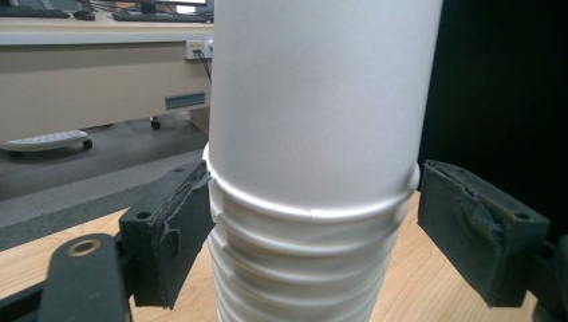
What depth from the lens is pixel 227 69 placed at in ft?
0.253

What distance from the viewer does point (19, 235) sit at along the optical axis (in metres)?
1.122

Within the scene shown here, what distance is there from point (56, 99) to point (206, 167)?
55.37 inches

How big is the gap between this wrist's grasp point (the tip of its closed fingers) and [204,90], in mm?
1516

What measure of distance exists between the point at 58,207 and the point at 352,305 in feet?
5.073

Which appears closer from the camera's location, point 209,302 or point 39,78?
point 209,302

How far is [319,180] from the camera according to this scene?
75 mm

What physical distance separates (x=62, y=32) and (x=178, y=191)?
1.332 metres

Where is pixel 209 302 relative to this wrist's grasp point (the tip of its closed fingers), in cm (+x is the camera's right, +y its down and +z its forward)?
(-9.0, 14.7, 19.9)

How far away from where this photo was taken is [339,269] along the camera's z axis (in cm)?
8.6

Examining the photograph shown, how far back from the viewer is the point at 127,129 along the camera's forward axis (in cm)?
194.9

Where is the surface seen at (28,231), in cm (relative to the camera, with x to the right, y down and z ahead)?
(-100.8, 28.1, 114.1)

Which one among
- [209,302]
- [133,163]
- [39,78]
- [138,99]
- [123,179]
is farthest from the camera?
[133,163]

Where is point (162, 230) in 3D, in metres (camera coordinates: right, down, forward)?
(-0.028, 0.016, 0.068)

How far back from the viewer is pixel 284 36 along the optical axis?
6.6 centimetres

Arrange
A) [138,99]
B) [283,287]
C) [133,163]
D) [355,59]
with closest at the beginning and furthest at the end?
[355,59] → [283,287] → [138,99] → [133,163]

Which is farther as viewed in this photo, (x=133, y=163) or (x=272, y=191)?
(x=133, y=163)

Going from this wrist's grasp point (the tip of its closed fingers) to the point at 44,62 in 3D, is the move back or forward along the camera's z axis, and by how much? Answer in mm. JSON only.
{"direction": "forward", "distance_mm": 963}

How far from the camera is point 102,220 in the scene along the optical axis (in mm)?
406

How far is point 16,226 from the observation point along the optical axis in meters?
1.160

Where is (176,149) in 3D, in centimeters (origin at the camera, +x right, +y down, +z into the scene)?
(-65.0, -6.6, 176.5)

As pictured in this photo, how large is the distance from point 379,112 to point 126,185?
62.00 inches

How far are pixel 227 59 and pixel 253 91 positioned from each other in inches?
0.49

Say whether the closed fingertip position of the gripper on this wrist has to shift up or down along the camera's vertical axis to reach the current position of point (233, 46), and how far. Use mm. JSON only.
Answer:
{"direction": "up", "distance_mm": 36}

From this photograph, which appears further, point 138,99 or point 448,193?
point 138,99

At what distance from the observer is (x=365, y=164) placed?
0.075 metres

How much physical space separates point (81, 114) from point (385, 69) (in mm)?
1482
